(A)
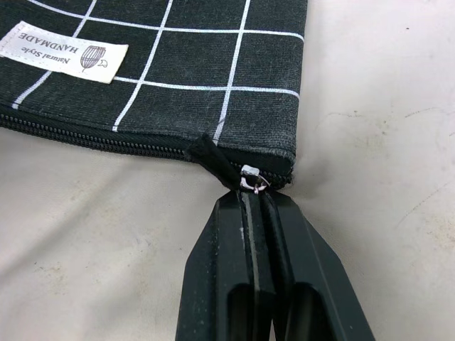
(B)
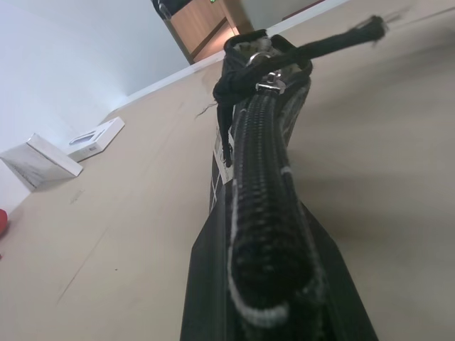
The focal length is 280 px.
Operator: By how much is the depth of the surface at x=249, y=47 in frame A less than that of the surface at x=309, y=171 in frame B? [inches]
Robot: 3.6 in.
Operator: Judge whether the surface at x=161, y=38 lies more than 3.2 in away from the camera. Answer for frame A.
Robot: Yes.
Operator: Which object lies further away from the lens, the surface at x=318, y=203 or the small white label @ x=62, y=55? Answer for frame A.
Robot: The small white label @ x=62, y=55.
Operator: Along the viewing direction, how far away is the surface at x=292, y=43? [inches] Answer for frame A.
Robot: About 4.8 in.
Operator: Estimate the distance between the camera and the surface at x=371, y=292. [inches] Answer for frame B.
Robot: About 5.1 in.
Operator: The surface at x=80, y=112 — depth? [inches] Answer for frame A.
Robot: About 4.3 in.
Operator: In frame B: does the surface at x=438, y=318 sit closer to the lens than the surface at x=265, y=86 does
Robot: No.
